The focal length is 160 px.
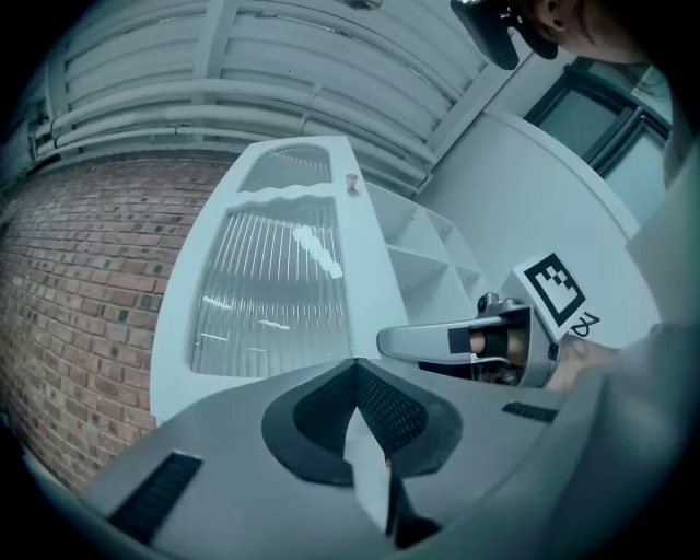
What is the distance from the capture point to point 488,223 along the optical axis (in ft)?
2.825

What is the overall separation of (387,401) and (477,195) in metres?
1.364

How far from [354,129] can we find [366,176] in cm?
40.0

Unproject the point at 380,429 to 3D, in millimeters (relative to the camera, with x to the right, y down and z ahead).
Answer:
(16, 88, 76)

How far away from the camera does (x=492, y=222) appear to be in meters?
0.833

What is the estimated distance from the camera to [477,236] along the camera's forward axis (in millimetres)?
932

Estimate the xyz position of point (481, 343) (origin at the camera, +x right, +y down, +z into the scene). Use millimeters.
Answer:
(95, 48, 98)

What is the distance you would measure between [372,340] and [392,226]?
0.692m

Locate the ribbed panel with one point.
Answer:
(273, 294)

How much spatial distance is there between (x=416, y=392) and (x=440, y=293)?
1.829ft

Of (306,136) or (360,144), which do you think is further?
(360,144)

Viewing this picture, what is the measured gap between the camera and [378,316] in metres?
0.155

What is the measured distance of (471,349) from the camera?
0.098 metres

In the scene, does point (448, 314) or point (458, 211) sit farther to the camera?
point (458, 211)

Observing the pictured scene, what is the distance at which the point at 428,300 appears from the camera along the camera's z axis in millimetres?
583

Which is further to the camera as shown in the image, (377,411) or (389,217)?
(389,217)

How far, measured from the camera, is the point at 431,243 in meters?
0.596

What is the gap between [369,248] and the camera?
0.622 feet
